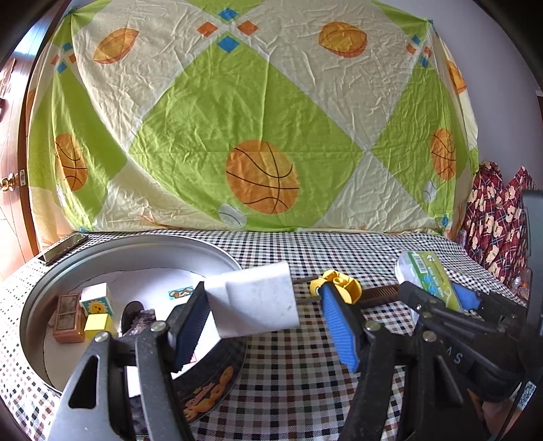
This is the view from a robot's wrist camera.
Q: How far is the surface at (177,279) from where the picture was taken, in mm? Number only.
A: 285
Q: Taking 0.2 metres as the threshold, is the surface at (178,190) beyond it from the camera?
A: yes
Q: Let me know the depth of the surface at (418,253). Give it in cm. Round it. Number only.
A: 16
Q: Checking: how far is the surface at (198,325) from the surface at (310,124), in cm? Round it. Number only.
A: 42
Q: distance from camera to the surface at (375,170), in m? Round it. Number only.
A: 0.44
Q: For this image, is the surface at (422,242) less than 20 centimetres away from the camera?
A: no
